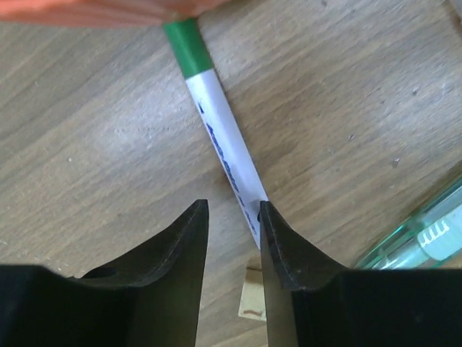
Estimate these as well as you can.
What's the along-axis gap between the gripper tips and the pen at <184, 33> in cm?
4.6
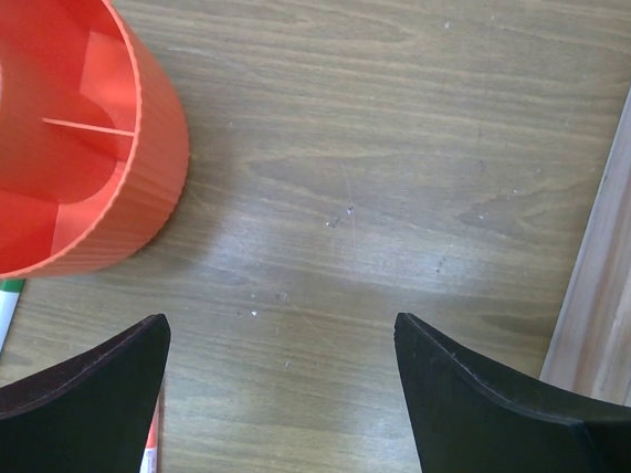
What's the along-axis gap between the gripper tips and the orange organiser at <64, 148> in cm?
9.4
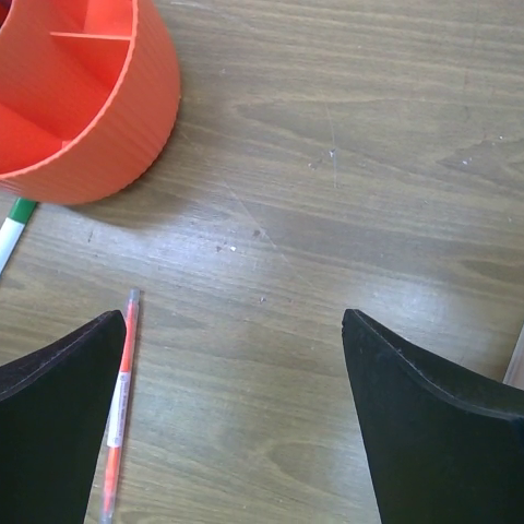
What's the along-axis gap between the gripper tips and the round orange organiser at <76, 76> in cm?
14.4
